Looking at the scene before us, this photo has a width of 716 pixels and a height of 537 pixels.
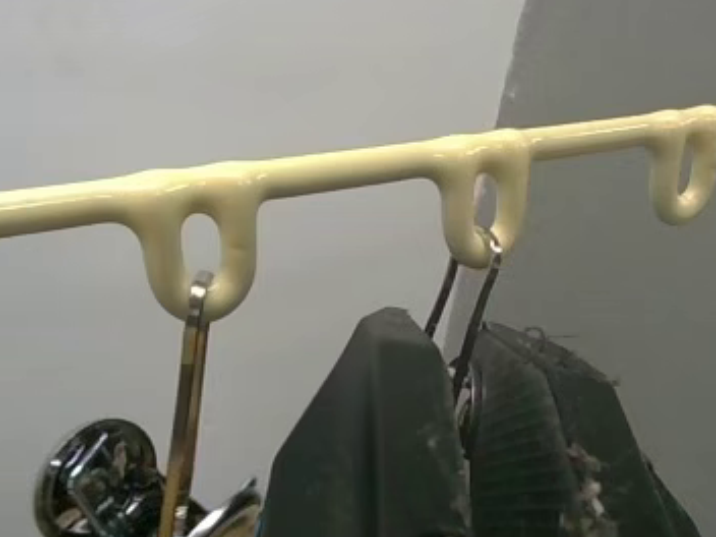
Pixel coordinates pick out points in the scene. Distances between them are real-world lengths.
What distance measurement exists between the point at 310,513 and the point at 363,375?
1.7cm

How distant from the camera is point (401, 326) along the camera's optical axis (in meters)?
0.089

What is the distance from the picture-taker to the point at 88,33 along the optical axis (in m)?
0.646

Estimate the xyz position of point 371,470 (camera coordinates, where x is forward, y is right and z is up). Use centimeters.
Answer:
(6.7, 0.1, -1.7)

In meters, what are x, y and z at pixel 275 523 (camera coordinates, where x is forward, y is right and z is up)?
(0.069, -0.007, -0.023)

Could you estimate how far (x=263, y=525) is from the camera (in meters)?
0.072

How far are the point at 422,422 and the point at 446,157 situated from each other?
0.161 ft

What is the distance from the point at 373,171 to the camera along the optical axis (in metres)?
0.111

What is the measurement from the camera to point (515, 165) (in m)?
0.114

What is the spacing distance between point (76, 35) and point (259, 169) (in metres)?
0.604

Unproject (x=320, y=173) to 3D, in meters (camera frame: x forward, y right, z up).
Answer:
(0.109, -0.005, 0.013)

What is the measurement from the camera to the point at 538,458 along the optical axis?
0.073 metres

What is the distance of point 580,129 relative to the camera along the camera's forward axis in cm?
12.4

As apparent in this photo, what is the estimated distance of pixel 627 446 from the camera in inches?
2.82

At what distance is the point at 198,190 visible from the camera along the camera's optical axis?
10.0cm
